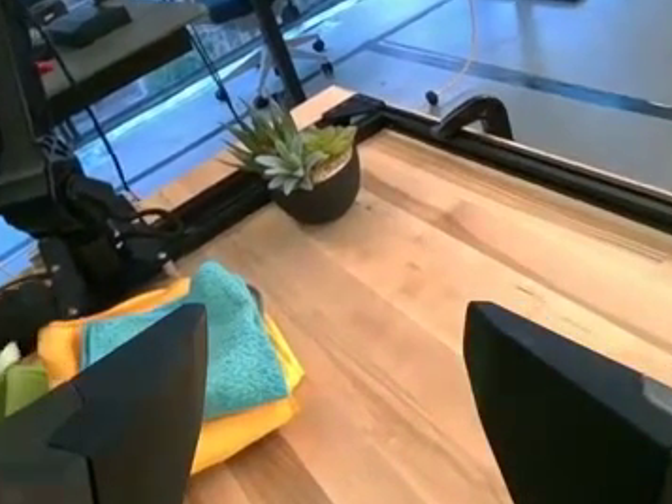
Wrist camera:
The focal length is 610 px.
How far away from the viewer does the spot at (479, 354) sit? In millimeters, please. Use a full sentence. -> Along the camera's viewing axis, the spot at (479, 354) is 101 millimeters out.
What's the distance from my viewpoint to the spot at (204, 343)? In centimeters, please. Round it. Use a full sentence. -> From the viewpoint of this photo, the spot at (204, 343) is 10 centimeters away.
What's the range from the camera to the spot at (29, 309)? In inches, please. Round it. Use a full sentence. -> Looking through the camera, the spot at (29, 309) is about 17 inches away.
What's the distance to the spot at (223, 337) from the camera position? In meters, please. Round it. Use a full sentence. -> The spot at (223, 337) sits 0.45 meters from the camera.
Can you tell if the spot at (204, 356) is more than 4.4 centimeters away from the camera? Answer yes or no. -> Yes.
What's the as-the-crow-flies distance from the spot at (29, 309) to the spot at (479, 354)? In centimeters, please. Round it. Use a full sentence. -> The distance from the spot at (29, 309) to the spot at (479, 354) is 42 centimeters.
